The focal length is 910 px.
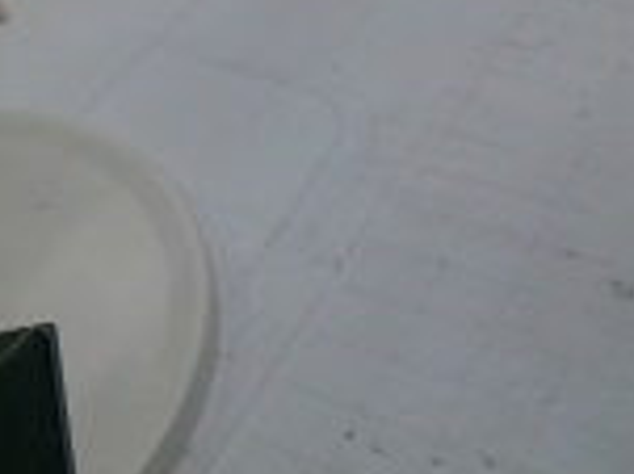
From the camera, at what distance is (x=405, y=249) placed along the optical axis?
0.296 metres

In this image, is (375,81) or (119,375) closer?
(119,375)

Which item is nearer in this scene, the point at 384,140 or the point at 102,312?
the point at 102,312

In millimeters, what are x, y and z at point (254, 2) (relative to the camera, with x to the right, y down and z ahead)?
(-26, -100, 404)

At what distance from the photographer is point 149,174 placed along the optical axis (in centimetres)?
31.9

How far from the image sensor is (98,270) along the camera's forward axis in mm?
291

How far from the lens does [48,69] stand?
15.18 inches

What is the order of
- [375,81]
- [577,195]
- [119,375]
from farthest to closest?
[375,81] → [577,195] → [119,375]

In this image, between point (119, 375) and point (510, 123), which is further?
point (510, 123)

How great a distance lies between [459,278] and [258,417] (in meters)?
0.077

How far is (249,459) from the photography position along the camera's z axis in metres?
0.249

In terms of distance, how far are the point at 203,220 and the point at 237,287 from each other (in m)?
0.034

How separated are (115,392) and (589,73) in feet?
0.695

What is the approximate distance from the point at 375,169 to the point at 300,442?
0.364 feet

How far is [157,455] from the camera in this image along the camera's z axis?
0.244 meters

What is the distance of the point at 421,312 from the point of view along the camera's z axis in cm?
27.7

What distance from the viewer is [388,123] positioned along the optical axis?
33.9 centimetres

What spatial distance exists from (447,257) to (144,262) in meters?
0.095

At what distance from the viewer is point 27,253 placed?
0.300 meters

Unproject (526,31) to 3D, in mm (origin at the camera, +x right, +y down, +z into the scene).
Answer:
(85, -83, 369)

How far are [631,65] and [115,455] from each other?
0.783 feet

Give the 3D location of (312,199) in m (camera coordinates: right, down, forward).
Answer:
(-0.001, -0.012, 0.317)

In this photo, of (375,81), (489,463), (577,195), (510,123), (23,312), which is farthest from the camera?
(375,81)
